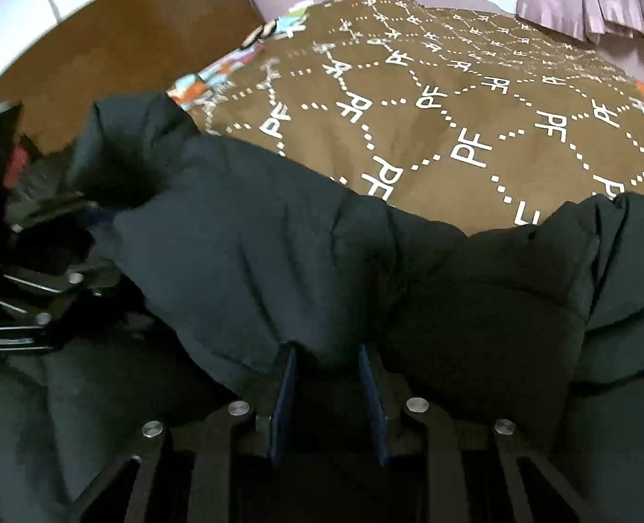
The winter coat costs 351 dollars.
**Question:** In this image, is pixel 325,100 over 50 cm away from the camera?
**Answer:** No

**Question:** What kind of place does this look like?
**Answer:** It looks like a bedroom, with a bed covered in fabric.

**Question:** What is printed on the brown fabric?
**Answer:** It has white letters and lines of small white dots or dashes printed on it.

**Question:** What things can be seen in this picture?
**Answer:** There is a puffy dark garment, a brown printed cloth, some pale purple fabric at the top, and black gripper parts with metal screws.

**Question:** Calculate the distance from the jacket @ 258,245 to pixel 509,344. Answer in a sentence.
**Answer:** It's about 9.9 cm.

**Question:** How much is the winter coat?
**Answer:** The winter coat costs 351 dollars.

**Question:** What's the camera depth reading for the jacket @ 258,245? Answer in a sentence.
**Answer:** The camera is 11.4 cm from the jacket @ 258,245.

